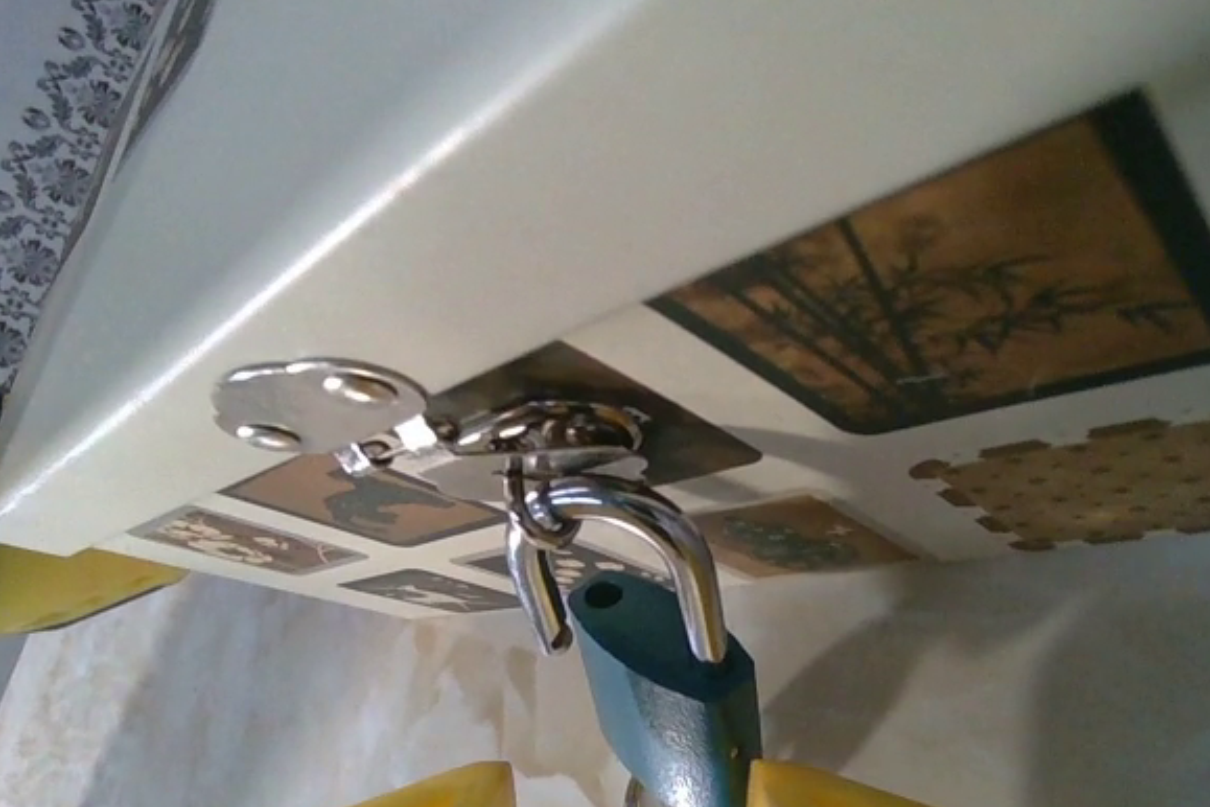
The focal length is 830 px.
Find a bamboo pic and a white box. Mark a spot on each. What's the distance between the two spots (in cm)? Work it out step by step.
Bamboo pic: pixel (943, 295), depth ~ 5.5 cm
White box: pixel (483, 149), depth ~ 4.6 cm
Difference across the image ~ 3.0 cm
Depth difference = 5.5 - 4.6 = 0.9 cm
Straight-line distance = sqrt(difference across the image**2 + depth difference**2) = sqrt(3.0**2 + 0.9**2) = 3.1 cm
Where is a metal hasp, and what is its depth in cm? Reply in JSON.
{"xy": [368, 406], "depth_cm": 7.5}
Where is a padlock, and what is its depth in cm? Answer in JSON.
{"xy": [661, 703], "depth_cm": 8.9}
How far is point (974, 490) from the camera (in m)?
0.082
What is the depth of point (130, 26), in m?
0.566
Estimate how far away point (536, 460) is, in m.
0.080
